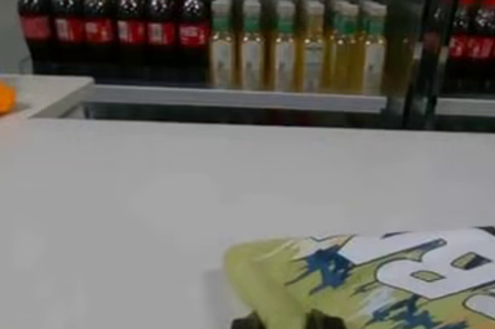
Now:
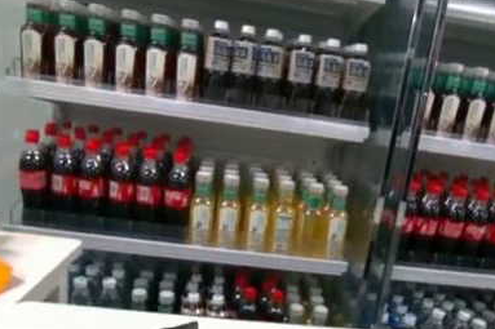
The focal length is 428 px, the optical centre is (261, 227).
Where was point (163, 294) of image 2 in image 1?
hidden
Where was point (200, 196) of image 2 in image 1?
[219, 30]
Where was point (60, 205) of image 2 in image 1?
[70, 56]
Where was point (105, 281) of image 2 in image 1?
hidden
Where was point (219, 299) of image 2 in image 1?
hidden
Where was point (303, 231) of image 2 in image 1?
[335, 64]
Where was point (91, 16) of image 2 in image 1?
out of view
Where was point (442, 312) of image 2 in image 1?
hidden
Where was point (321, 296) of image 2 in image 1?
hidden
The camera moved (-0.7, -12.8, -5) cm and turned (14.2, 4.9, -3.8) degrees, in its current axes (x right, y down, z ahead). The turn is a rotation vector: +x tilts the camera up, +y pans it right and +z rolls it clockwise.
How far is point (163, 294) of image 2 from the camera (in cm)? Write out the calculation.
Same point in image 1: hidden, so can't triangulate
Depth by eye ≈ 114.4 cm
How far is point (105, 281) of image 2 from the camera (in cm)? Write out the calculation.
Same point in image 1: hidden, so can't triangulate
Depth by eye ≈ 111.4 cm
